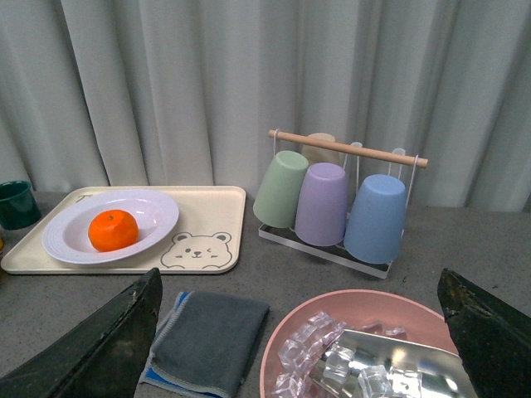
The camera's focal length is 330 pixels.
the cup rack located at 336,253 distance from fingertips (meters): 0.445
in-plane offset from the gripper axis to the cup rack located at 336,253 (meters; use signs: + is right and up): [0.104, -0.265]
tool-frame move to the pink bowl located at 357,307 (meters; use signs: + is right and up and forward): [0.087, -0.197, 0.168]
